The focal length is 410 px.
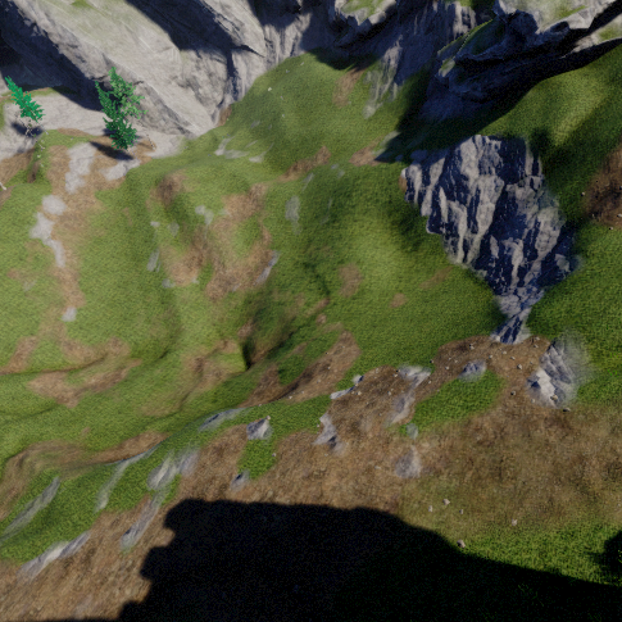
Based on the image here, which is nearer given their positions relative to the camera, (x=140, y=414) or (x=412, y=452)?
(x=412, y=452)

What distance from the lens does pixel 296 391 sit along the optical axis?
3003 centimetres

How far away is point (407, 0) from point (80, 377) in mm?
60417

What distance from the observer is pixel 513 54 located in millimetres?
35466

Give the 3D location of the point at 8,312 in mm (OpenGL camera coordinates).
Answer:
(-35136, -174, -46810)

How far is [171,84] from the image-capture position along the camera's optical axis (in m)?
70.0

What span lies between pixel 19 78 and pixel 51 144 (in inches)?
1117

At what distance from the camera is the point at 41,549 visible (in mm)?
24250

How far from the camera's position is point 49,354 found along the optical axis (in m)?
45.0

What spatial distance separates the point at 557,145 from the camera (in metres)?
32.2

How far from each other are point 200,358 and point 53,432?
1436 centimetres

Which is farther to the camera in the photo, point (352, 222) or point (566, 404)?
point (352, 222)

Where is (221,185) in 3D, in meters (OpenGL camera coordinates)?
(-12.49, 17.35, -56.58)

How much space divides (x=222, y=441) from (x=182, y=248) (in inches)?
1288

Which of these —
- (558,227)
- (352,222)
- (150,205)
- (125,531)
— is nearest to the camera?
(125,531)

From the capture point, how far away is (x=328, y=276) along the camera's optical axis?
41.2m

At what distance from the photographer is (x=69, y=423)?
119 ft

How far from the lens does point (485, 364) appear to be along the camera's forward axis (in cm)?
2375

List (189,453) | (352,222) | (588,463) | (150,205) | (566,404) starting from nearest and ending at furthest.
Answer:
1. (588,463)
2. (566,404)
3. (189,453)
4. (352,222)
5. (150,205)

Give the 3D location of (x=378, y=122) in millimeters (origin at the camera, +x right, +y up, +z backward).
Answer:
(8634, 24129, -52921)

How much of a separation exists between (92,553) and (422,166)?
136ft

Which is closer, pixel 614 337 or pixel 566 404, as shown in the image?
pixel 566 404

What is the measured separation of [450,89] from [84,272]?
4750 cm
